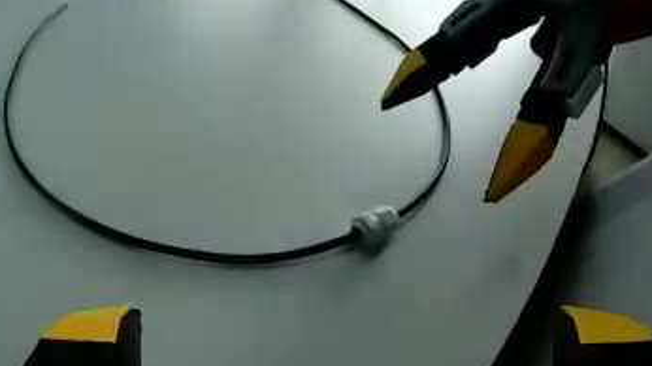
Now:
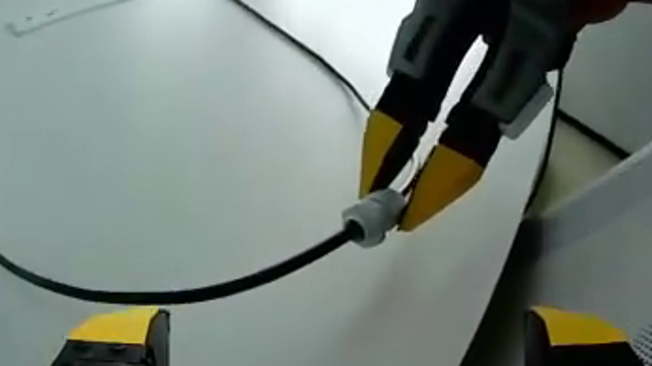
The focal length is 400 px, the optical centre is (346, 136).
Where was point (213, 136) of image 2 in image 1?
[302, 94]
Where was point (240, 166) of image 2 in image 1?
[328, 121]
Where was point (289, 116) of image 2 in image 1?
[369, 84]
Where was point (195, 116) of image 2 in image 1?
[283, 75]
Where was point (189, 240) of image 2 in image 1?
[284, 178]
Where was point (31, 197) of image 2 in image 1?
[124, 132]
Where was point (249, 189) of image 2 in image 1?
[337, 141]
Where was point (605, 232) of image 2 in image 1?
[647, 209]
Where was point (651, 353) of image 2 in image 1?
out of view
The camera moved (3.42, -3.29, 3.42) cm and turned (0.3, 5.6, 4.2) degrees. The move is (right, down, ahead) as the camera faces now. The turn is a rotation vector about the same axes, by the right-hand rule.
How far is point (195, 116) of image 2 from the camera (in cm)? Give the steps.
Match in image 1: (283, 75)
Lens distortion: too large to triangulate
Depth ~ 34.1 cm
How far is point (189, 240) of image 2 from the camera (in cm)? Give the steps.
Match in image 1: (284, 178)
Lens distortion: too large to triangulate
Depth ~ 24.4 cm
